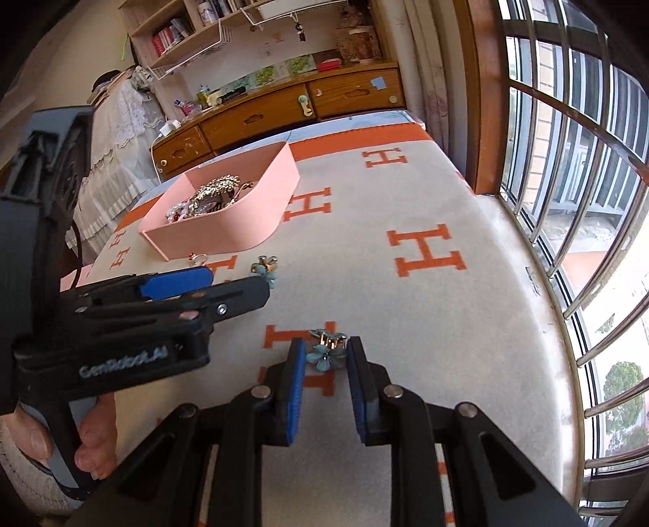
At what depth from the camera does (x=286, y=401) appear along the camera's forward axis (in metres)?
0.074

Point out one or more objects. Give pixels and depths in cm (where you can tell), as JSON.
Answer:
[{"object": "barred window", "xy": [588, 162]}, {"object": "blue flower clip", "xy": [325, 353], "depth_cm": 12.4}]

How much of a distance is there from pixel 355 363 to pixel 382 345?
3.6 cm

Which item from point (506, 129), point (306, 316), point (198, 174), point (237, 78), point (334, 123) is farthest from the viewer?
point (237, 78)

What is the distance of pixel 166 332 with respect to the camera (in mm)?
68

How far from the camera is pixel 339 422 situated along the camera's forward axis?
10.9 cm

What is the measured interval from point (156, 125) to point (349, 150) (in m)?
1.359

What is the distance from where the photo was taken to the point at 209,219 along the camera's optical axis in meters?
0.184

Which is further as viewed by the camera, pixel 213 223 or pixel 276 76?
pixel 276 76

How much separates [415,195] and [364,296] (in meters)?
0.111

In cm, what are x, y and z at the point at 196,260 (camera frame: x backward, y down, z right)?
(-22.5, -1.9, -12.8)

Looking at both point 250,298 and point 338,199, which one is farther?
point 338,199

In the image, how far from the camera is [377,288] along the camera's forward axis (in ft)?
0.498

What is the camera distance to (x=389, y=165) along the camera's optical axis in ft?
0.779

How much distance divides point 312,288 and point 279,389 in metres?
0.091

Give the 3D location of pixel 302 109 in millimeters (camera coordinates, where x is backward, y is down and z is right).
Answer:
(-769, -637, -86)

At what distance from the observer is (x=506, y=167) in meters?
0.557

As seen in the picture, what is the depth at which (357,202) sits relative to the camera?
0.211 meters
